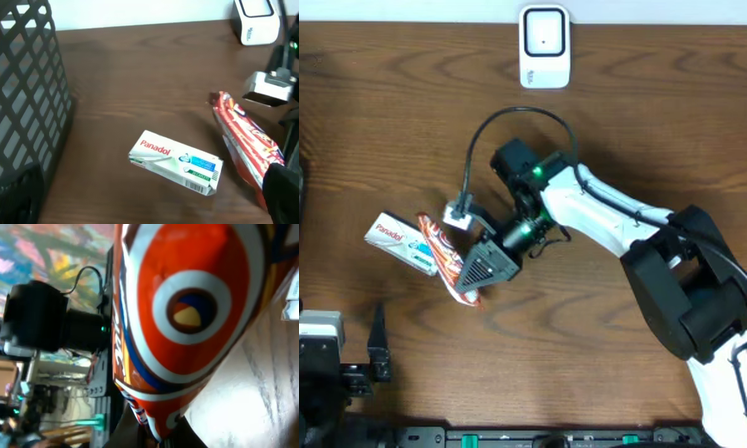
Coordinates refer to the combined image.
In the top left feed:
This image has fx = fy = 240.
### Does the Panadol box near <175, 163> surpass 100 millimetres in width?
No

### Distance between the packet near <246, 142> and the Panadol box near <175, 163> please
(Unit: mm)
111

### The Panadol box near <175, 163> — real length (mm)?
129

